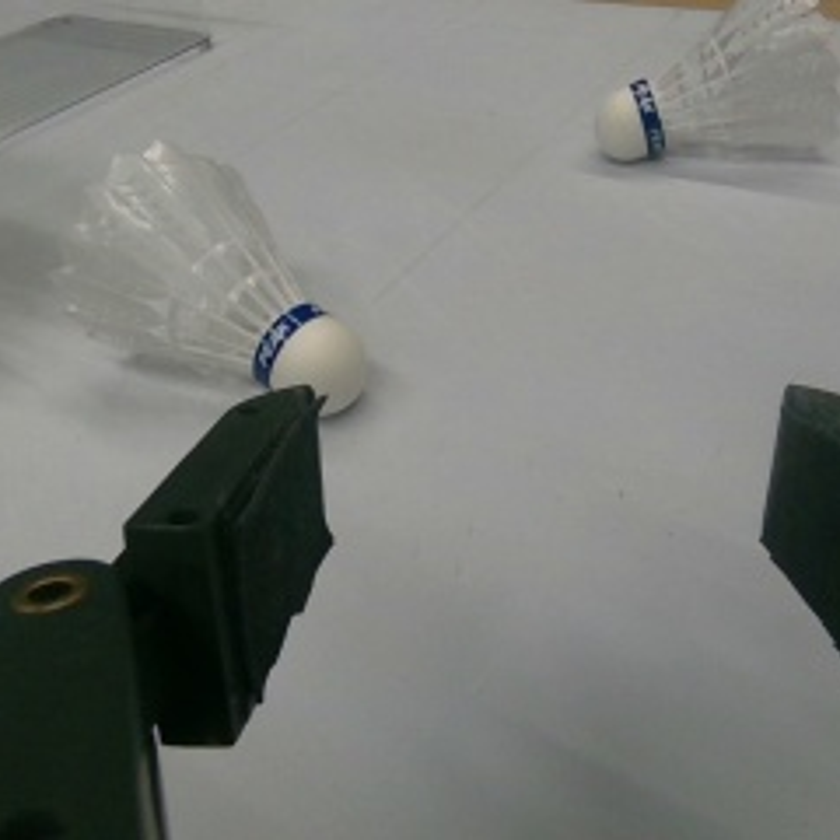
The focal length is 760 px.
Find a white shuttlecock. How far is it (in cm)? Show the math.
Pixel: (747, 96)
Endpoints: (632, 84), (838, 71)
Apparent size = sqrt((838 - 632)**2 + (84 - 71)**2) = 206 px
Physical size ~ 6.8 cm
Depth = focal length * physical size / apparent size = 760 * 6.8 / 206 = 25.1 cm
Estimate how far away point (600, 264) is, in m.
0.242
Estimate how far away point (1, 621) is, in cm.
6.1
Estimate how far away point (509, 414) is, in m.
0.196
